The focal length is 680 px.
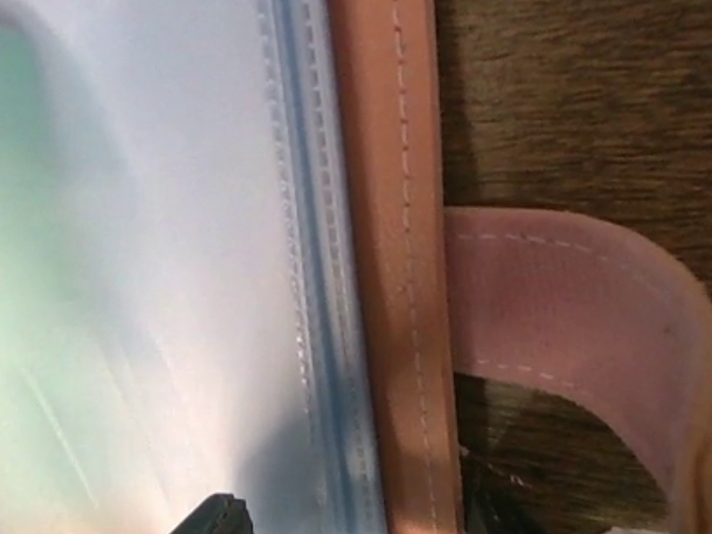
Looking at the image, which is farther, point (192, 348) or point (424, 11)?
point (192, 348)

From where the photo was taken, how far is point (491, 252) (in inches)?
2.99

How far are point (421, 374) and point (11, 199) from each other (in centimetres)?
6.1

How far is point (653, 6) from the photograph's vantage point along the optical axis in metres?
0.061

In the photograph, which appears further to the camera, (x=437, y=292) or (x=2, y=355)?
(x=2, y=355)

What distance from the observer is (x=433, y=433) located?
8.5 cm

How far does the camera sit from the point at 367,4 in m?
0.069

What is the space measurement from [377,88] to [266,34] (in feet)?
0.042

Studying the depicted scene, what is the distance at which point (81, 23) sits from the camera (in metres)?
0.080

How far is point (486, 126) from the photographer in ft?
0.237

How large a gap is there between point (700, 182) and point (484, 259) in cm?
2.3

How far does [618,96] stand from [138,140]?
54 millimetres

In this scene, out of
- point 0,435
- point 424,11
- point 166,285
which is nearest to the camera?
point 424,11

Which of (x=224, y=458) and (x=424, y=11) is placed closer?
(x=424, y=11)

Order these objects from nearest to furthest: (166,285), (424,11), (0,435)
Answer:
(424,11) < (166,285) < (0,435)

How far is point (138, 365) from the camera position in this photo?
97 millimetres

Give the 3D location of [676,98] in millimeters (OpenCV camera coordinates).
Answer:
(30, -16, 63)

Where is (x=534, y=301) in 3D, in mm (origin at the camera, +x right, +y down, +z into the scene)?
(20, 4, 76)

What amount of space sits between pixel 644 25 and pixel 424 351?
0.041 m

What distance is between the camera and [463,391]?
3.44 inches

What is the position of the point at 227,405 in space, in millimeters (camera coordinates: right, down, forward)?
(-18, 19, 93)

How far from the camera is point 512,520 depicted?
81 mm

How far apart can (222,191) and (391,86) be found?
24 millimetres
